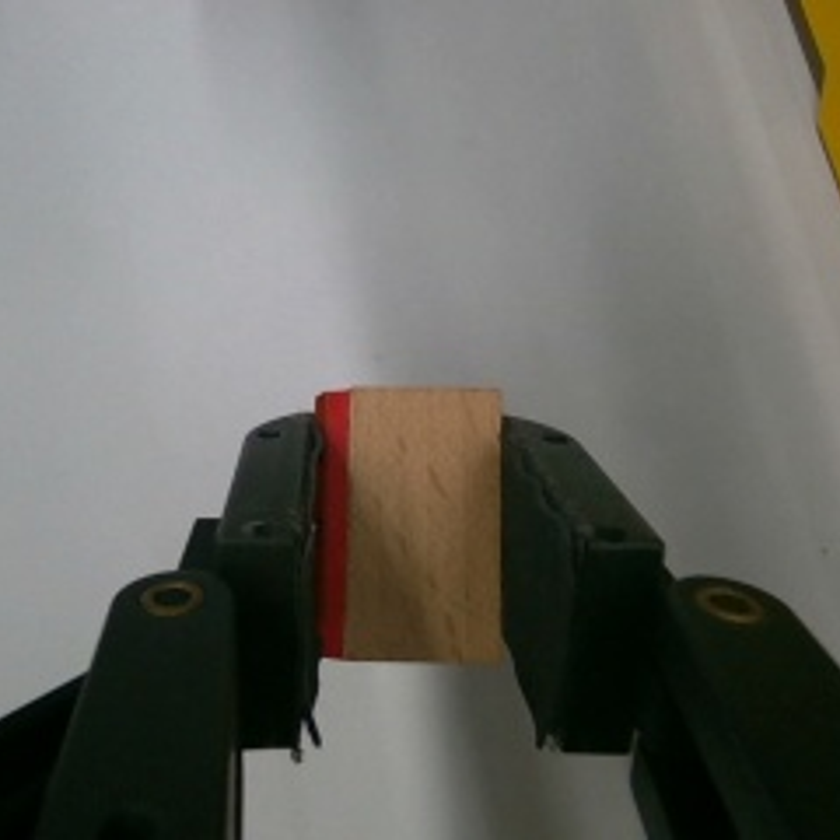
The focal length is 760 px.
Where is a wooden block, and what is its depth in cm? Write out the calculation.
Location: (407, 488)
Endpoints: (411, 390), (411, 659)
Size in pixels = 659 - 390 = 269 px
True size ≈ 2.8 cm
Distance = focal length · true size / size in pixels = 760 · 2.8 / 269 = 7.9 cm
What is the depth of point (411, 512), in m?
0.081
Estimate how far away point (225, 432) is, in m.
0.173
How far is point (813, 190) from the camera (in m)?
0.180
